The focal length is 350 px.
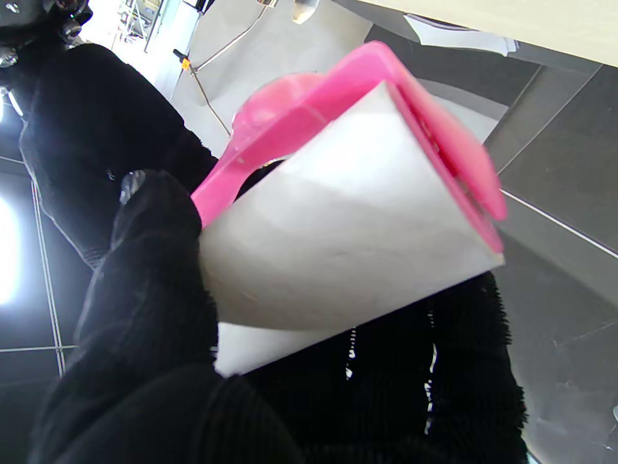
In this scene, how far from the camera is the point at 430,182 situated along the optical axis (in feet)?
0.25

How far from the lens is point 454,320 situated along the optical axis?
0.361 feet

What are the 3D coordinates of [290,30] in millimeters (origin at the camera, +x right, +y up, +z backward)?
(-46, 459, -812)

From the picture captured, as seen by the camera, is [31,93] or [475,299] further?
[31,93]

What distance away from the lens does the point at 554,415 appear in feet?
1.28

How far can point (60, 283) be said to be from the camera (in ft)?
9.71

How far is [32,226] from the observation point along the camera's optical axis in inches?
128.72

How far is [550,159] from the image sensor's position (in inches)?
18.08

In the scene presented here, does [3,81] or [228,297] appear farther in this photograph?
[3,81]

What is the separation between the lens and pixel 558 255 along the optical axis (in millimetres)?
426

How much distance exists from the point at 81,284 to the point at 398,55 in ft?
11.35

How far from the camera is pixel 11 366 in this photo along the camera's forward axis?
2.17 metres

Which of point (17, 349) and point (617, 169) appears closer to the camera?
point (617, 169)

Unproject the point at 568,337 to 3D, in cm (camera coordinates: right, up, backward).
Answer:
(28.0, -11.5, -40.0)

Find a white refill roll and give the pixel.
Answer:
(341,238)

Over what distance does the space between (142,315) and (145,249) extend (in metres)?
0.02

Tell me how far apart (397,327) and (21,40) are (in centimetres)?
20.1

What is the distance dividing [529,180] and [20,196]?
4.50 m
